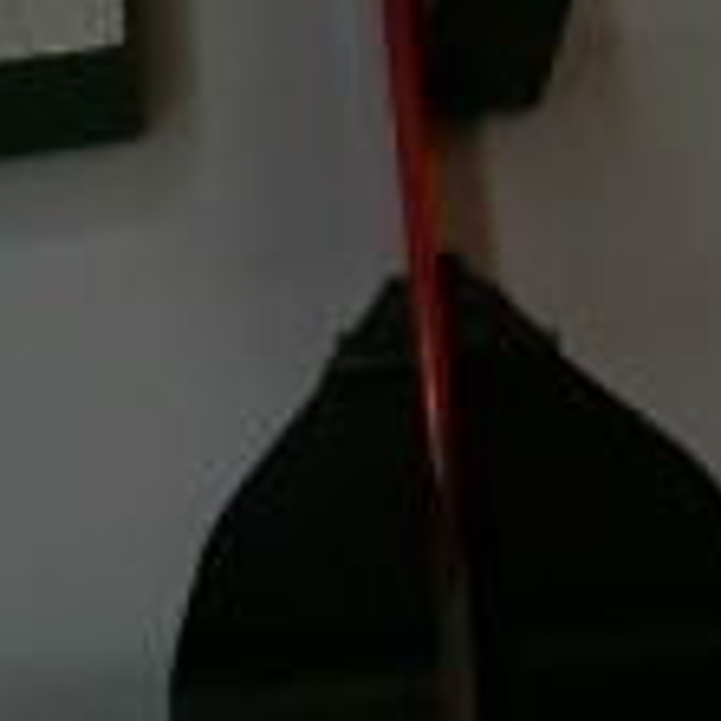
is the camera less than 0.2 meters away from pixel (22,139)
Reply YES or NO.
YES
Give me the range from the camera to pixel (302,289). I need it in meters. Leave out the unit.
0.137
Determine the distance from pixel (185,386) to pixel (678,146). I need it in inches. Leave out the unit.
2.9
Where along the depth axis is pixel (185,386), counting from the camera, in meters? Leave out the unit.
0.134
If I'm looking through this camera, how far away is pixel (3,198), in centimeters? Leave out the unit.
13.8
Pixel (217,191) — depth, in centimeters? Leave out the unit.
13.9
